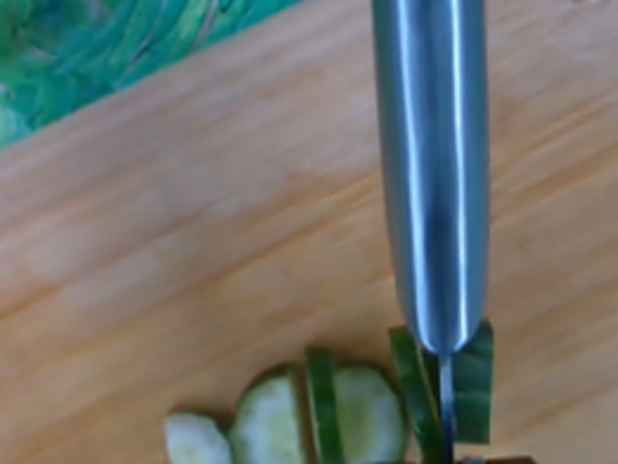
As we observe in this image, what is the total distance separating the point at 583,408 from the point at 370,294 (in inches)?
2.79

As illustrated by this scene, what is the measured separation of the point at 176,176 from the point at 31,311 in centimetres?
5.5

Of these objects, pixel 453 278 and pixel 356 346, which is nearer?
pixel 453 278

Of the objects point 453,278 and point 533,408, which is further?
point 533,408

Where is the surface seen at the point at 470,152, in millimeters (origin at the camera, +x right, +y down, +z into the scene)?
(24, -12, 156)

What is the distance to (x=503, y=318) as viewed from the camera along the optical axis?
0.30m

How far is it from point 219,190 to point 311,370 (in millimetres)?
57

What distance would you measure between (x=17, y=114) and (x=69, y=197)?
33 mm

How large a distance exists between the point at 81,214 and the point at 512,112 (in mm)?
123

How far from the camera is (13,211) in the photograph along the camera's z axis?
0.31 metres

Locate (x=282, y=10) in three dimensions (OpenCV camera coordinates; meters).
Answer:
(-0.007, -0.061, 0.297)

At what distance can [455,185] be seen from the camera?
0.16m

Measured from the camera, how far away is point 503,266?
0.30m

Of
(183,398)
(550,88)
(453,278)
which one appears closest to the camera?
(453,278)

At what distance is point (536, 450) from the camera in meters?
0.31

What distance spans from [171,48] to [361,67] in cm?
5.7

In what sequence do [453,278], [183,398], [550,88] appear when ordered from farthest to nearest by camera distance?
[183,398] → [550,88] → [453,278]

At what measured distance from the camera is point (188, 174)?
0.30 metres

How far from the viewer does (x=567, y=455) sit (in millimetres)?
309

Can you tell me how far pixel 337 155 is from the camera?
300 millimetres

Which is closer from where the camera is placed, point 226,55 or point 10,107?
point 226,55

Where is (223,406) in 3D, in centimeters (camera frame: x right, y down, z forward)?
(-2.4, 5.0, 31.4)

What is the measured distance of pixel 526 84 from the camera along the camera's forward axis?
292mm
